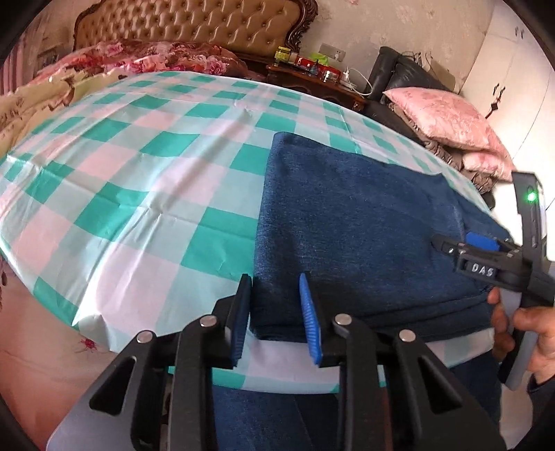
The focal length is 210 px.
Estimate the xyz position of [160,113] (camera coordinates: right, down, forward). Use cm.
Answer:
(-17.5, -17.1, 25.2)

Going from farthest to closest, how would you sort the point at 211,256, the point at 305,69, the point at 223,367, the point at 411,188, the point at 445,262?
the point at 305,69 > the point at 411,188 > the point at 445,262 > the point at 211,256 > the point at 223,367

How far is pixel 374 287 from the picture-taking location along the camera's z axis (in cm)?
13.9

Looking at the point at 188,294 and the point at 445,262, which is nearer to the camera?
the point at 188,294

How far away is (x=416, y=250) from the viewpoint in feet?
0.577

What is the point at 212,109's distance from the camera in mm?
291

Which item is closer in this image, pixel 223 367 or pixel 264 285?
pixel 223 367

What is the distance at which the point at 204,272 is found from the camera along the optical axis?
129mm

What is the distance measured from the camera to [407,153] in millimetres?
415

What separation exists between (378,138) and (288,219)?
0.389 meters

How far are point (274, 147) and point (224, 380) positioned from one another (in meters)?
0.209

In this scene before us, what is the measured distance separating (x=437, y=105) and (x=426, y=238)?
35.77 inches

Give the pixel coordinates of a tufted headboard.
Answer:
[194, 24]

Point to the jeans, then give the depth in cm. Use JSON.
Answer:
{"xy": [350, 228], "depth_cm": 16.9}

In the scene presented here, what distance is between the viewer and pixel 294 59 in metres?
1.014

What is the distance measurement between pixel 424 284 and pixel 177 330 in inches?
7.59

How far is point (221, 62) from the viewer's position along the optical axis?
0.771m

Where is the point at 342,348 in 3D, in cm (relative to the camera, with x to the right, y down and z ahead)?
(2.4, 4.3, 6.5)

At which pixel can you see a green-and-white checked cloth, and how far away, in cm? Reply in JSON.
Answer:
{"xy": [138, 166], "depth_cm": 17.6}

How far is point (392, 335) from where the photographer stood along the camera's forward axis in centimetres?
6.6
